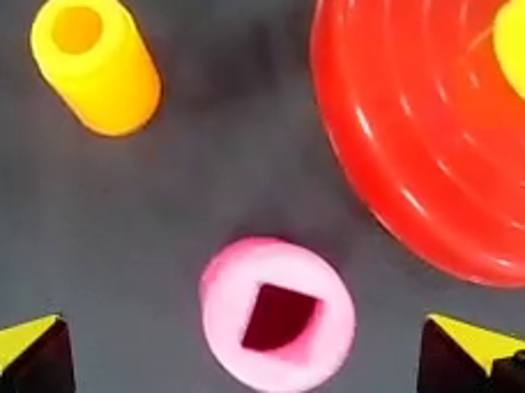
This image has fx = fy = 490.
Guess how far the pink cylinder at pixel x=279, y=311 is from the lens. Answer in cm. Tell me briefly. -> The camera is separated from the pink cylinder at pixel x=279, y=311 by 10.5cm.
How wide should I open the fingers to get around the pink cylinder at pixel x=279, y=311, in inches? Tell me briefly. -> Measured across, the pink cylinder at pixel x=279, y=311 comes to 1.3in.
